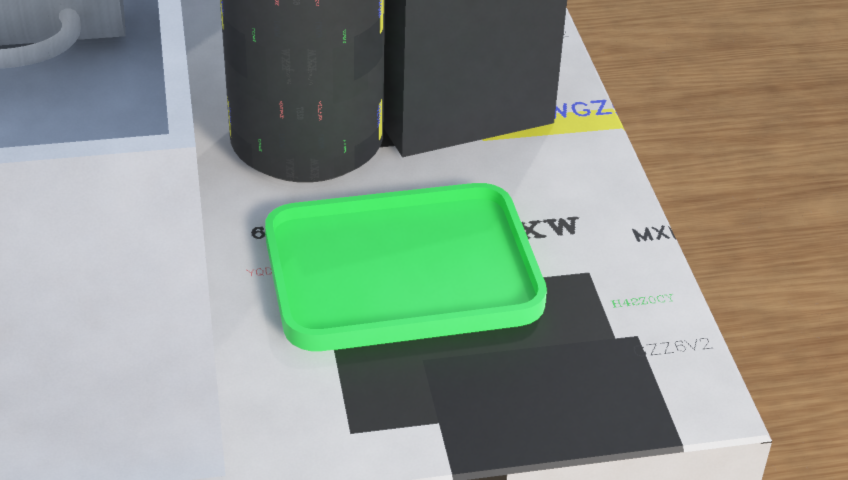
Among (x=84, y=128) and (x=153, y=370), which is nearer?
(x=153, y=370)

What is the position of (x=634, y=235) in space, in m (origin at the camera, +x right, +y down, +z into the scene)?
(0.104, -0.002, 0.735)

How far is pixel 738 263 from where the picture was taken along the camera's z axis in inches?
80.33

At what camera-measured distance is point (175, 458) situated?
0.600 metres

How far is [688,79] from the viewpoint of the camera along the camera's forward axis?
93.33 inches

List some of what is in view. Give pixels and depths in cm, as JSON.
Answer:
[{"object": "tray", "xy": [402, 266], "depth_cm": 70.8}]

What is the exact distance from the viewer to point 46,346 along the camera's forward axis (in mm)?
548

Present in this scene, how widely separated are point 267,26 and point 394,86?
3.58 inches

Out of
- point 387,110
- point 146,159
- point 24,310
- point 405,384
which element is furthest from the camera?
point 387,110

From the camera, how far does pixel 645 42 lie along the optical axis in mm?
2447

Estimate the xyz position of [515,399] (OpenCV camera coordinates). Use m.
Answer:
(0.040, 0.070, 0.649)

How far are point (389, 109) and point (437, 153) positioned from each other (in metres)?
0.034

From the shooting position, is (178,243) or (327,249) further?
(327,249)

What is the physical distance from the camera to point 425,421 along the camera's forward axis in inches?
25.13

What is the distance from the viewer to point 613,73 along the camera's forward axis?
2.377 m

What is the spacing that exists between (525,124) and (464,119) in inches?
1.50

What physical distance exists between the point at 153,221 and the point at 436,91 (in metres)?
0.267

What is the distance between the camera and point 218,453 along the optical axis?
60.3cm
